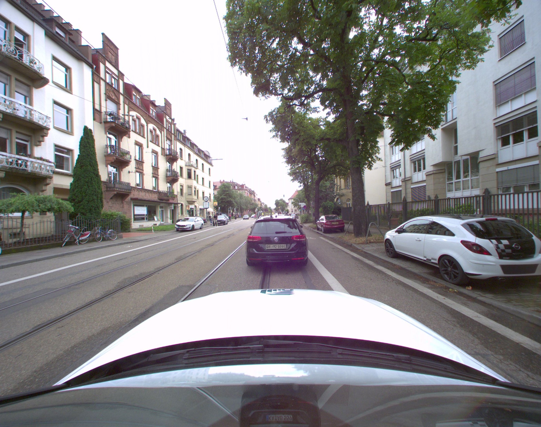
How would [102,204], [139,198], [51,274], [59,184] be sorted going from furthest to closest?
[139,198] → [59,184] → [102,204] → [51,274]

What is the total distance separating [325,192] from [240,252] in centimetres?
3042

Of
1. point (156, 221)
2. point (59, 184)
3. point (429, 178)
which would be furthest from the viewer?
point (156, 221)

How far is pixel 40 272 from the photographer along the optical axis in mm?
6067

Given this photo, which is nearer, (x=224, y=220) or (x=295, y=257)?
(x=295, y=257)

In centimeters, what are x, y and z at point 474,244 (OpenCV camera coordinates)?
(403, 63, 408)

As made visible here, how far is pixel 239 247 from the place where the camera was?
31.2 feet

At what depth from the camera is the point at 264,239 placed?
16.5ft

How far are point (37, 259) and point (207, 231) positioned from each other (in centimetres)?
1318

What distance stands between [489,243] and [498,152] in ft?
48.0

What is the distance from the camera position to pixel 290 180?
35722 millimetres

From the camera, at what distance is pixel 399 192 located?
23.8 m

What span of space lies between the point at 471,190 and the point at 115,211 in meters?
33.0

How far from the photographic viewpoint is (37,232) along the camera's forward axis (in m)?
14.4

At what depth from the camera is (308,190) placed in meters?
31.4

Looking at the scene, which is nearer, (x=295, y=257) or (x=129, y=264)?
(x=295, y=257)

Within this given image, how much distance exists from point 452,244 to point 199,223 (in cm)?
2265

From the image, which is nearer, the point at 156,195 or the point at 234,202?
the point at 156,195

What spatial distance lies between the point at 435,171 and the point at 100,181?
88.2 ft

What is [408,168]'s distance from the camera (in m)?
21.9

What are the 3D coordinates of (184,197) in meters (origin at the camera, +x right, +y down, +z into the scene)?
(-17.19, -2.76, 38.93)

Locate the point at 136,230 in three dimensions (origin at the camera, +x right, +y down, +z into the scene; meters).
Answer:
(-15.07, 1.95, 22.10)

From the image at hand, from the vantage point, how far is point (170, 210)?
111ft
